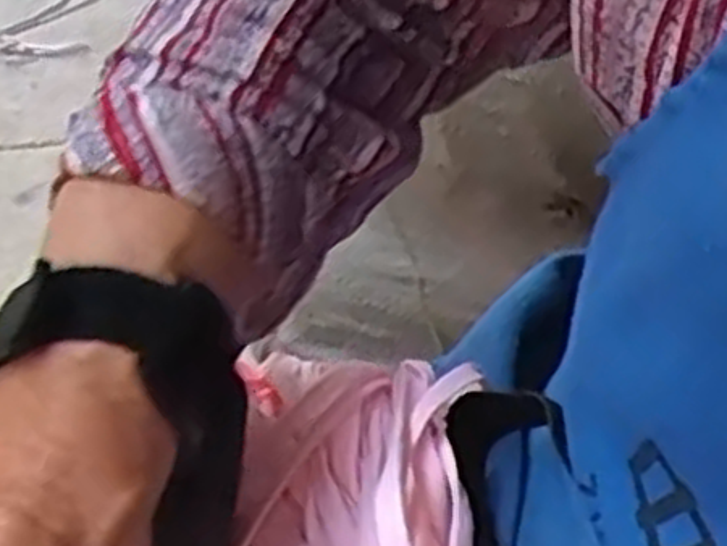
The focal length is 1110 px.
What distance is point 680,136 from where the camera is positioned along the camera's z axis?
237 millimetres

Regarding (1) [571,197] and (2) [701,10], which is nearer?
(2) [701,10]

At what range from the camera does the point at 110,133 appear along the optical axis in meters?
0.283

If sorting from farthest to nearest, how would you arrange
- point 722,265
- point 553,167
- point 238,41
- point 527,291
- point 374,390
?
point 553,167
point 527,291
point 374,390
point 238,41
point 722,265

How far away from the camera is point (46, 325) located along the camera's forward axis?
0.825ft

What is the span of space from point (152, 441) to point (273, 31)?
118 mm

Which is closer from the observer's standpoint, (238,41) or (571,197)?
(238,41)

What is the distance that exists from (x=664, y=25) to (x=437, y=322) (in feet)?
1.793

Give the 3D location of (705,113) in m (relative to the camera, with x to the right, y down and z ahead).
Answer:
(0.068, -0.032, 0.227)

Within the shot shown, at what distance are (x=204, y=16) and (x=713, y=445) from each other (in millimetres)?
169

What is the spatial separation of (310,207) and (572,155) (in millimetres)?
414

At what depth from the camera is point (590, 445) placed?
0.278m

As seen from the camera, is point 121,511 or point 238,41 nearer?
point 121,511

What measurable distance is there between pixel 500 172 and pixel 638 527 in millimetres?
458

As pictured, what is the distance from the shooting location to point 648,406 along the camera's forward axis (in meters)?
0.257

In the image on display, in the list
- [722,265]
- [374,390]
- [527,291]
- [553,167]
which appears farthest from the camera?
[553,167]

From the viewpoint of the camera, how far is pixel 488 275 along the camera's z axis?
0.776 metres

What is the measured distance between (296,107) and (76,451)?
0.372ft

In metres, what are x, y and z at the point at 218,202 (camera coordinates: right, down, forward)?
(-0.036, -0.018, 0.279)

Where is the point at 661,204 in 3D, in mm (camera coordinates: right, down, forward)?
(64, -15, 245)

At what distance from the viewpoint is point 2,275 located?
1.138 meters

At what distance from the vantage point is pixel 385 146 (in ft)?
1.065

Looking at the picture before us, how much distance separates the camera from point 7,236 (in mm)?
1185
